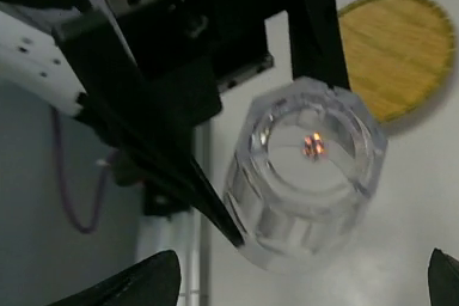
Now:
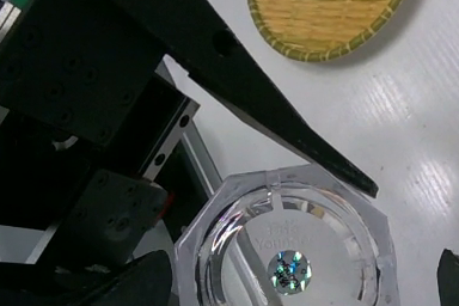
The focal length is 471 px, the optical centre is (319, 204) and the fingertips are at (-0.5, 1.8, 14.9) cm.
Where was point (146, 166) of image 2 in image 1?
[222, 82]
